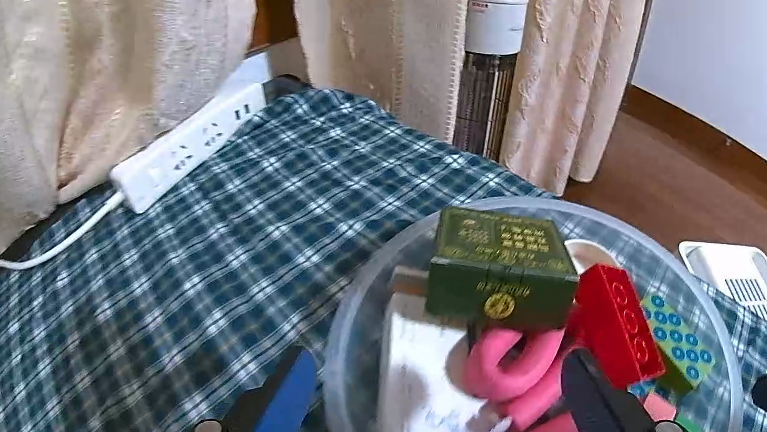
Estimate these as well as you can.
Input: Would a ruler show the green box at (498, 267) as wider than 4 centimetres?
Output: yes
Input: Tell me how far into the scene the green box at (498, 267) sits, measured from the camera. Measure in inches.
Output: The depth is 6.3 inches.
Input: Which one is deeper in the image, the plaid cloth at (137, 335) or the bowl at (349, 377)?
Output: the plaid cloth
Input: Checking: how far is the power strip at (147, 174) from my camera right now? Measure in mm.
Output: That's 268 millimetres.
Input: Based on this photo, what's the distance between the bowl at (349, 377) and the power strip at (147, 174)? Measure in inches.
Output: My estimate is 10.7 inches.
